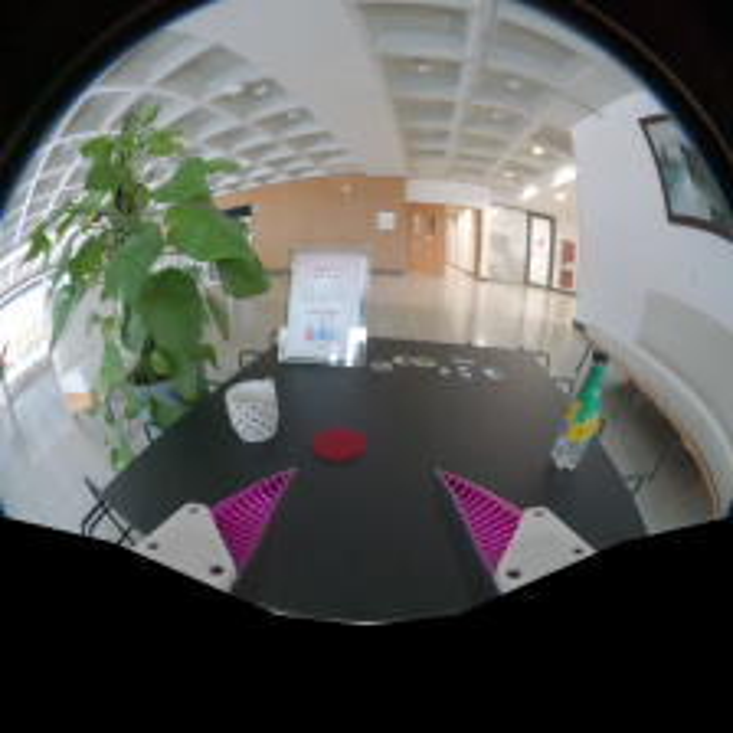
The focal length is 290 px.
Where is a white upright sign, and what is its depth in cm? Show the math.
Location: (325, 309)
Edges: (321, 361), (326, 249)
Size in the image = sqrt((326 - 321)^2 + (361 - 249)^2) = 112 px
True size: about 31.8 cm
Depth = focal length * true size / size in the image = 290 * 31.8 / 112 = 82.3 cm
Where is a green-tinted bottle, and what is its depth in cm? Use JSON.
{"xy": [580, 413], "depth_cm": 34.4}
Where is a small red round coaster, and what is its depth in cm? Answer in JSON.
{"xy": [338, 443], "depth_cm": 47.0}
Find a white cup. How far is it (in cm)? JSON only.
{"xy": [253, 410], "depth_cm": 43.2}
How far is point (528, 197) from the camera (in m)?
5.60
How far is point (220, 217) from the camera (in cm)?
56.5
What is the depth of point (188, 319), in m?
0.59
